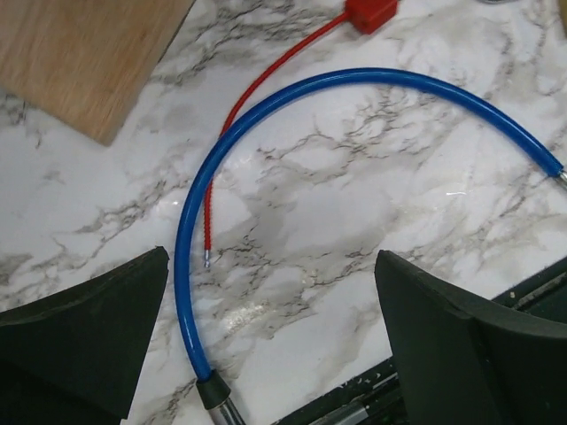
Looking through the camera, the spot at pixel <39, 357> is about 7.3 cm away.
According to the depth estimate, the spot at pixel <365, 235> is 30.8 cm from the camera.
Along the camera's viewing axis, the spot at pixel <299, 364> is 30.8 cm out.
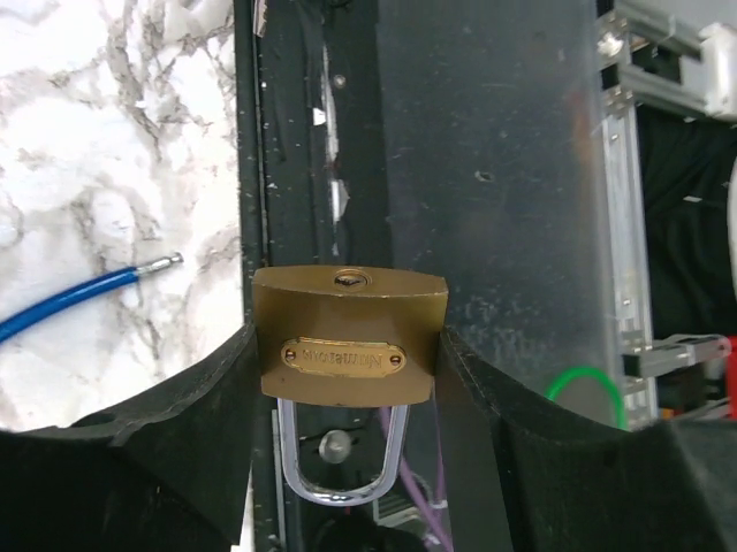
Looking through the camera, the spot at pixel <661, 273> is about 84.3 cm away.
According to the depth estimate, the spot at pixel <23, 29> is 30.6 cm from the camera.
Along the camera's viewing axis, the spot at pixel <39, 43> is 31.0 cm out.
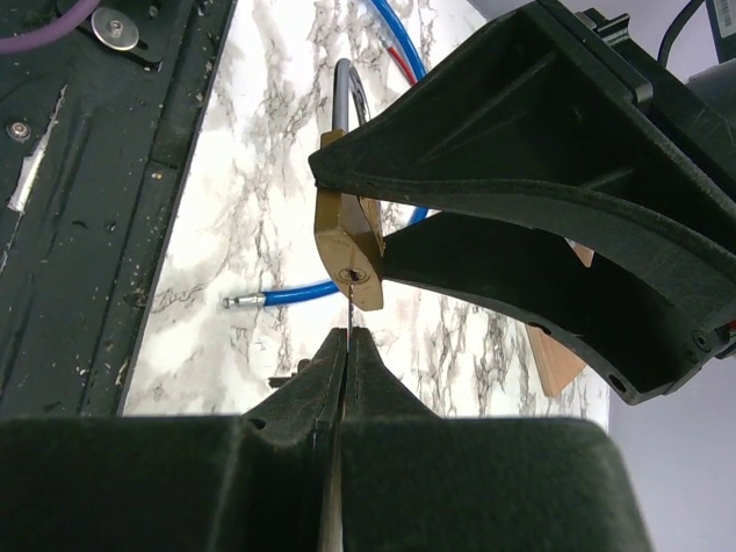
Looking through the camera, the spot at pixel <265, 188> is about 38.8 cm away.
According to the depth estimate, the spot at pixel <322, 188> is 15.0 cm from the camera.
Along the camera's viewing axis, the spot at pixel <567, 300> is 16.7 cm out.
